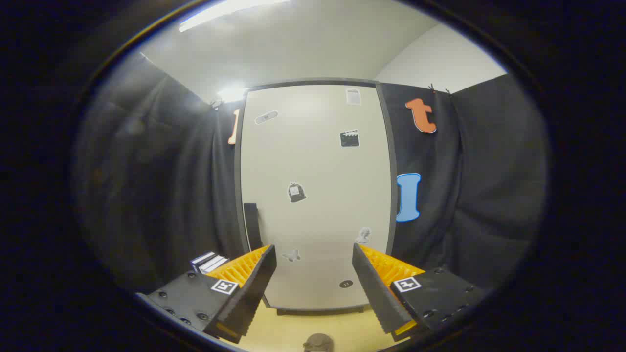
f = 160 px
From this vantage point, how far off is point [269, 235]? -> 0.332 metres.
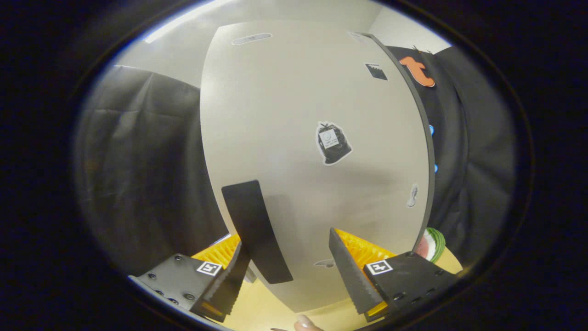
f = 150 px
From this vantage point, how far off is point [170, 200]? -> 0.504 metres.
